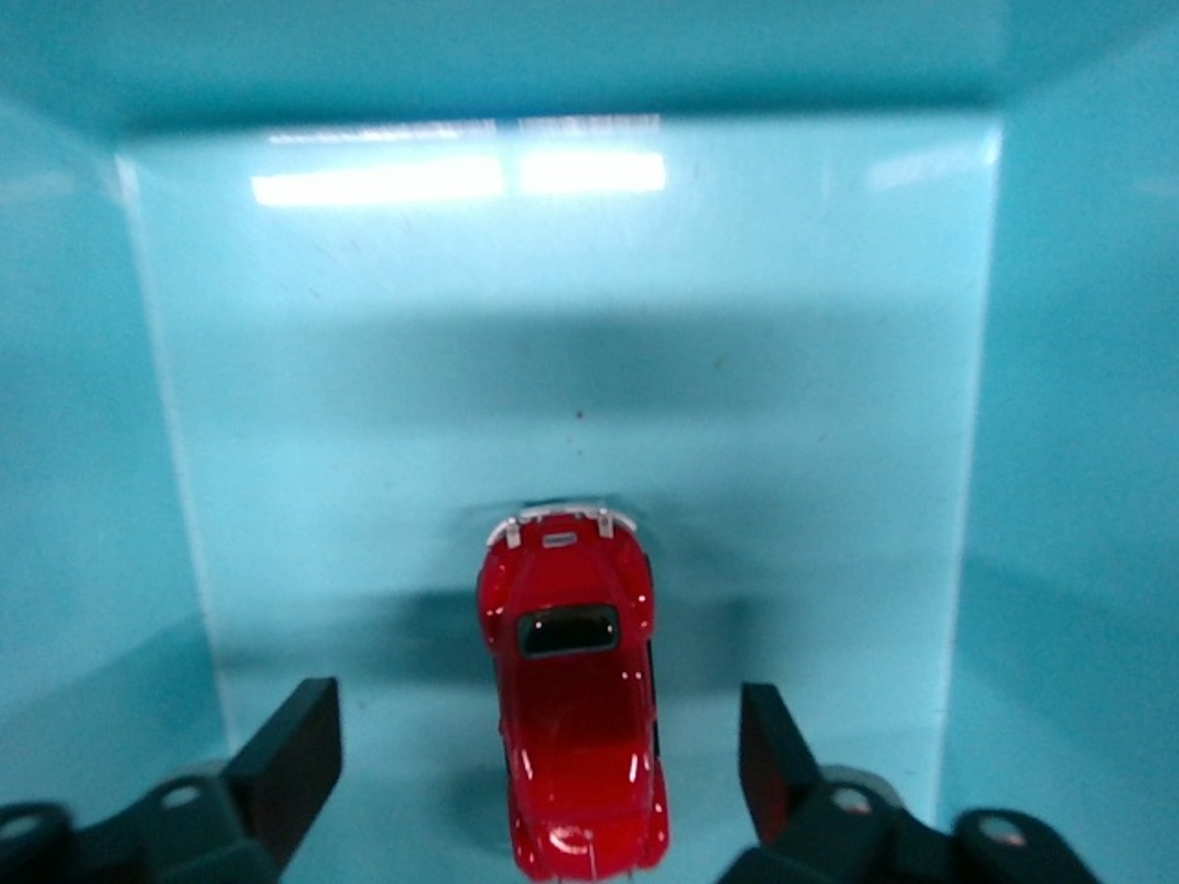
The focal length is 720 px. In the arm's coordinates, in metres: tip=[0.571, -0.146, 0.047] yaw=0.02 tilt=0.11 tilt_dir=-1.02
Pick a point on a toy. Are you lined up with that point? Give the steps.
Toy: at (538, 722)
Where the gripper would land: (547, 694)
Error right in the image ≈ -0.002 m
Error up in the image ≈ -0.007 m
Image right, in the arm's axes = (cos(yaw), sin(yaw)) = (cos(0.02), sin(0.02)) = (1.000, 0.020)
Image up, in the arm's axes = (-sin(yaw), cos(yaw)) = (-0.020, 1.000)
Move = error right × image right + error up × image up = -0.002 × (1.000, 0.020) + (-0.007) × (-0.020, 1.000) = (-0.002, -0.007) m
New position = tip + move = (0.571, -0.146) + (-0.002, -0.007) = (0.569, -0.153) m
Length of the move = √((-0.002)² + (-0.007)²) = 0.007 m
Lined up (within 0.02 m)? 0.007 < 0.02, so yes
